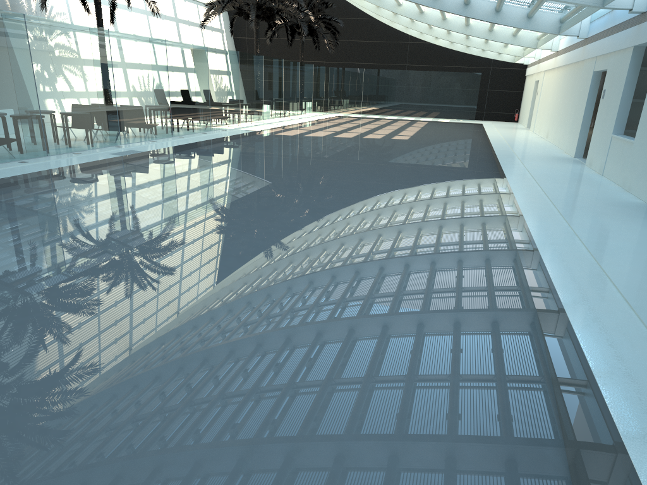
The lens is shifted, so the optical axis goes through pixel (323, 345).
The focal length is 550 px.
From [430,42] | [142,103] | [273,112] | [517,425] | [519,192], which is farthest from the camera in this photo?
[430,42]

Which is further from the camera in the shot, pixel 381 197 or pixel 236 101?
pixel 236 101

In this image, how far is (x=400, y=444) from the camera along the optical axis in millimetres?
2850

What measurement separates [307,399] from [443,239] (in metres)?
4.27

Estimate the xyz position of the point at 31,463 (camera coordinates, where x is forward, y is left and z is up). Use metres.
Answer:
(2.59, 1.38, -0.56)

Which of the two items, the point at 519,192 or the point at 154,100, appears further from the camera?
the point at 154,100

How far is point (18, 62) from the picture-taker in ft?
35.2

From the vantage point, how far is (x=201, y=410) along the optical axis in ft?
10.1

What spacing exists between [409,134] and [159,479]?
22049 mm

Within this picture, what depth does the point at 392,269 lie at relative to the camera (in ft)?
18.4

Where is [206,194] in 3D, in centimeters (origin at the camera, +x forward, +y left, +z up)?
(890, 188, 244)

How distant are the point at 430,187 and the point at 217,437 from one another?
8.74 m

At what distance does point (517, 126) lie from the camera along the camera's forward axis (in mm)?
30087

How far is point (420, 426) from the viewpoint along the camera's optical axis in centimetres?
301

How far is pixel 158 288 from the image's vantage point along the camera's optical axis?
15.8ft

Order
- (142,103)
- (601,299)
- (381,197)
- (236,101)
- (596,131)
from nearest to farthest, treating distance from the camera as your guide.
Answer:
1. (601,299)
2. (381,197)
3. (596,131)
4. (142,103)
5. (236,101)

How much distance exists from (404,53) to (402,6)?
12.8 meters

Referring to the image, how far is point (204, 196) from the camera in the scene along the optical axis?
28.5 ft

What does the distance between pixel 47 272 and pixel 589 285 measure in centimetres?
514

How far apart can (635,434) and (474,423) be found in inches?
34.3

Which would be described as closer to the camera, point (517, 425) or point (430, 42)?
point (517, 425)

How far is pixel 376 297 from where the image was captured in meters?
4.83

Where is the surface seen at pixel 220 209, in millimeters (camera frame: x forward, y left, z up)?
(7890, 1471, 1943)
